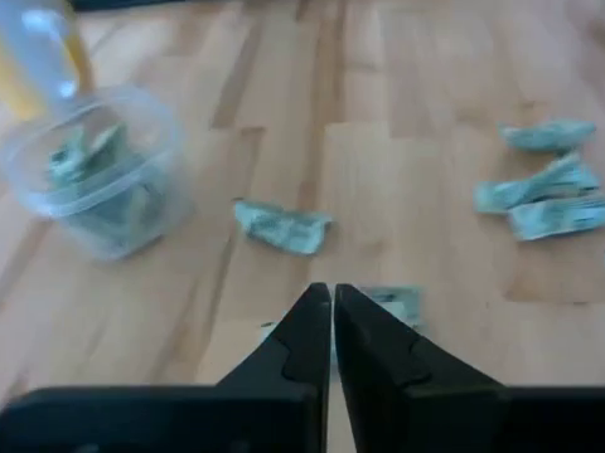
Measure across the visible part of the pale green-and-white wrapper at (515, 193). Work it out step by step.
Real size ≈ 5.7 cm
Opposite edges: (475, 207), (589, 170)
Size in the image = sqrt((589 - 475)^2 + (207 - 170)^2) = 120 px
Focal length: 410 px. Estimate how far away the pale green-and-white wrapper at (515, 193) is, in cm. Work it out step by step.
Depth = focal length * real size / size in the image = 410 * 5.7 / 120 = 19.5 cm
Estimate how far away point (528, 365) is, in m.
0.16
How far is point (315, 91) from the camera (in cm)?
31.6
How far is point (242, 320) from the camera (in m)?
0.19
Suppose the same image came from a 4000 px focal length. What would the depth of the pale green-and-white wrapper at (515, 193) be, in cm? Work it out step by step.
Depth = focal length * real size / size in the image = 4000 * 5.7 / 120 = 190.0 cm
